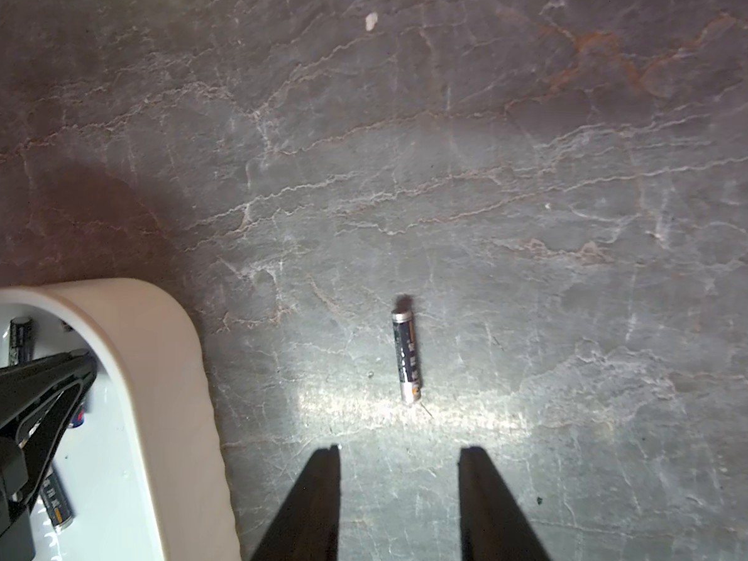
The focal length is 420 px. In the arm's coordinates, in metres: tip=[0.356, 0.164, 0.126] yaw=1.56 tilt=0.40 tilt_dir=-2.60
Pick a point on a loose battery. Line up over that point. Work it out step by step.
Loose battery: at (405, 358)
Where the gripper would land: (445, 314)
Gap right in the image: about -0.018 m
Gap up in the image: about -0.018 m
Image right, in the arm's axes = (cos(yaw), sin(yaw)) = (cos(1.56), sin(1.56)) = (0.011, 1.000)
Image up, in the arm's axes = (-sin(yaw), cos(yaw)) = (-1.000, 0.011)
Move = gap right * image right + gap up * image up = -0.018 * (0.011, 1.000) + (-0.018) * (-1.000, 0.011) = (0.018, -0.018) m
Goal = tip + move = (0.356, 0.164) + (0.018, -0.018) = (0.374, 0.146) m
Length of the move = sqrt(0.018^2 + (-0.018)^2) = 0.025 m
Lined up to begin with (within 0.02 m)? 0.025 >= 0.02, so no
